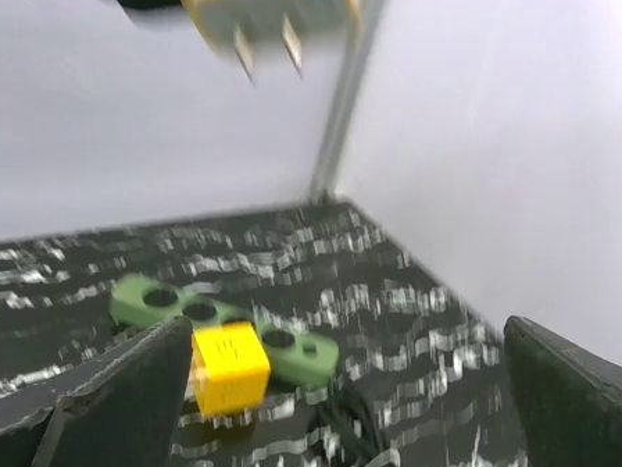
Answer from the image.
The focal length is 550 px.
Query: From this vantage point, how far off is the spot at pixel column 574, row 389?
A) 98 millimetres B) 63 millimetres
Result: A
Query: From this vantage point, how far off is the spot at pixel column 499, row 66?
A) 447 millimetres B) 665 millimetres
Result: B
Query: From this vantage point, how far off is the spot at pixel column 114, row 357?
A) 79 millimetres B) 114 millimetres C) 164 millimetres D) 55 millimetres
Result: B
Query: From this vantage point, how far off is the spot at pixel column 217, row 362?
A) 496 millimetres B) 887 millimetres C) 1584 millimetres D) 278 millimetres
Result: A
